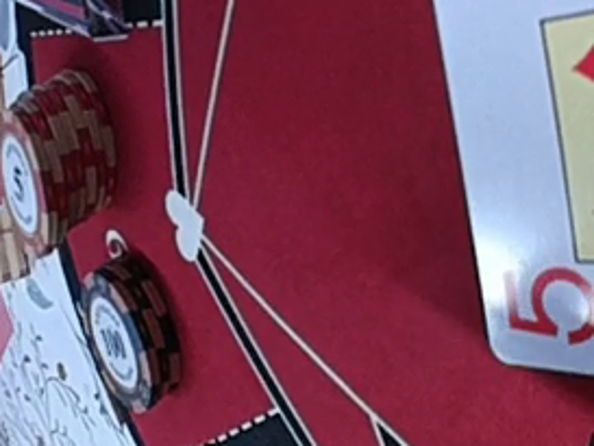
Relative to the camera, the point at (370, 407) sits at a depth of one hundred thirty-three millimetres.
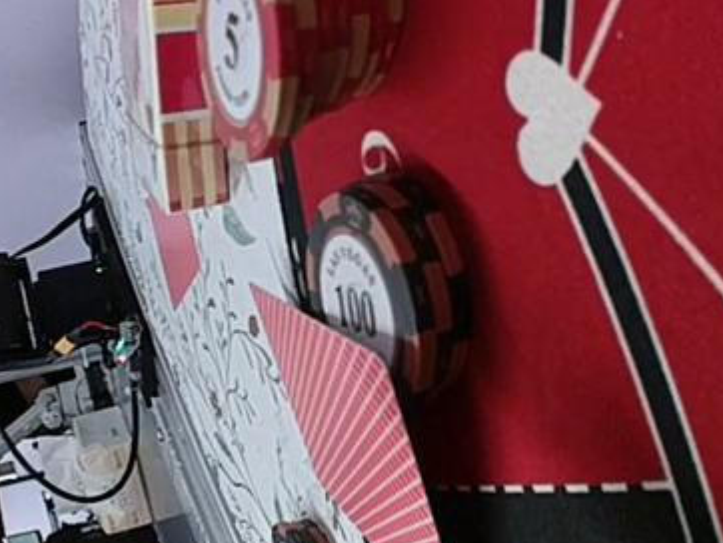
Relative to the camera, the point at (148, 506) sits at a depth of eight hundred thirty-four millimetres.
